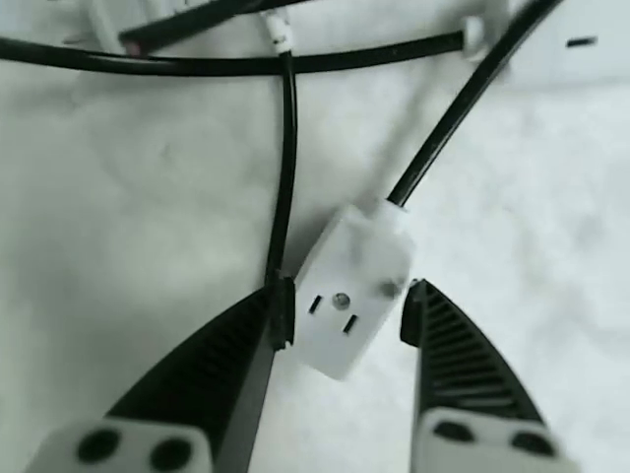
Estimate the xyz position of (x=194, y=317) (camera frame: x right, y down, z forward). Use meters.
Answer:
(-0.046, 0.029, 0.159)

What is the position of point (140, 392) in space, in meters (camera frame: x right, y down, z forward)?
(-0.036, 0.031, 0.088)

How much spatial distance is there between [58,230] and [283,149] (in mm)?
85

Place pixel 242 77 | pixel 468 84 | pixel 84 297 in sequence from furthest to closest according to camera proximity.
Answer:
1. pixel 84 297
2. pixel 242 77
3. pixel 468 84

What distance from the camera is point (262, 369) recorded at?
111mm

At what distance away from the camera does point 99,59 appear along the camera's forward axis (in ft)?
0.428

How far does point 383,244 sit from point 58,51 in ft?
0.354

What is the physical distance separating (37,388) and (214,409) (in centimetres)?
12.9

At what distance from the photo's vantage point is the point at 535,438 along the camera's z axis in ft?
0.251

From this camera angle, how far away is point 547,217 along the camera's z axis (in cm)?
14.0

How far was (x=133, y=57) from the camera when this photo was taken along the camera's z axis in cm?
13.4

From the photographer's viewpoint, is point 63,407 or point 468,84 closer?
point 468,84

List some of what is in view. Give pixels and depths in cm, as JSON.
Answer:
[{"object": "white outlet socket", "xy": [359, 258], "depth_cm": 13.1}]

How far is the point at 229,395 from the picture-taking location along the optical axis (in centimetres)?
8.7

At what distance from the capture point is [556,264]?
0.469 feet

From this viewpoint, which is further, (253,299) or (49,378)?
(49,378)

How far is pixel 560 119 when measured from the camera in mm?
134

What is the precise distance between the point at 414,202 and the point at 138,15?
10.3 centimetres
